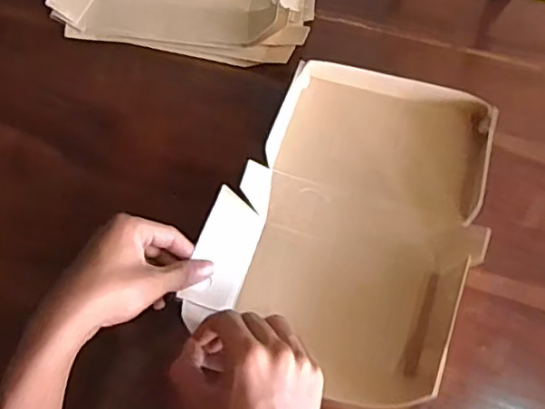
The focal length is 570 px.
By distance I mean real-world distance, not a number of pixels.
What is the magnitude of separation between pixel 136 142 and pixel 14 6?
0.663ft

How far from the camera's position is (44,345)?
0.370m

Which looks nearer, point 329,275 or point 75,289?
point 75,289

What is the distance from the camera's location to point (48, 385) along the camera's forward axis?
37.5cm

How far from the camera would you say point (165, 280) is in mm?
433

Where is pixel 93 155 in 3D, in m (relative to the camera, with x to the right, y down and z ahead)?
(-0.165, -0.046, 0.529)

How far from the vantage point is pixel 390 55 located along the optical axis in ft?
1.992

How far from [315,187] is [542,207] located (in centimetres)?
20.7

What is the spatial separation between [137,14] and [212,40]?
8.7 centimetres

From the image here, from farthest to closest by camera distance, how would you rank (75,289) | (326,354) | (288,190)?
(288,190) → (326,354) → (75,289)

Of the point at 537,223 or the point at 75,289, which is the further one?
the point at 537,223

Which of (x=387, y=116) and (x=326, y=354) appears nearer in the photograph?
(x=326, y=354)

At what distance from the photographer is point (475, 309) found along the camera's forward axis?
0.492 meters

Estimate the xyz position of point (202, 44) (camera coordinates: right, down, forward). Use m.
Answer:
(-0.071, -0.161, 0.575)

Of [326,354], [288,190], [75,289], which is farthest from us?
[288,190]

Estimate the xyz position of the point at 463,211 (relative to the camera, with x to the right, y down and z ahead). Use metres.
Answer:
(0.170, 0.006, 0.511)

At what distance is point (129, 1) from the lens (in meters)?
0.599

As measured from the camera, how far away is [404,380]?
465 mm

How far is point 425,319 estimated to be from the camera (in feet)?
1.580

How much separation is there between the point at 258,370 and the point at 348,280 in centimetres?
15.7

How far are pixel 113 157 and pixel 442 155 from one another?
11.90 inches

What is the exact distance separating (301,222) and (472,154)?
169 mm

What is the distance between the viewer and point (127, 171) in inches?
20.58
